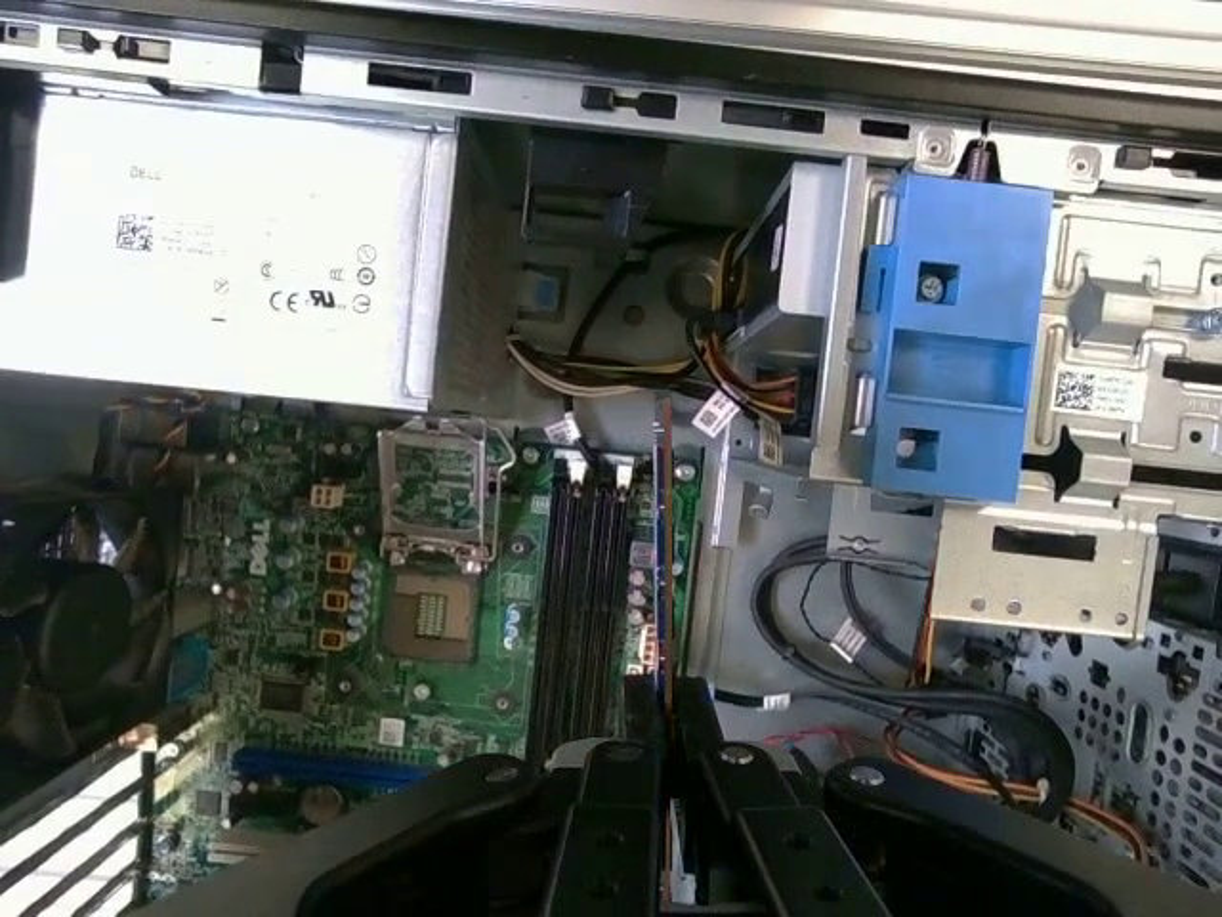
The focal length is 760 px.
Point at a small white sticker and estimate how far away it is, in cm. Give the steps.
Location: (1083, 390)
Opposite edges: (1055, 387), (1144, 398)
Span in pixels = sqrt((1144 - 1055)^2 + (398 - 387)^2) = 90 px
True span ≈ 2.5 cm
Depth = focal length * true span / span in pixels = 760 * 2.5 / 90 = 21.1 cm
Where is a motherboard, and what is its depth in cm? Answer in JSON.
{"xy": [379, 568], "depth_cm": 35.4}
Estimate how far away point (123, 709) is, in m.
0.28
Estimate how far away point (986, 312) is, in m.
0.20
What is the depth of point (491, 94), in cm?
19.5
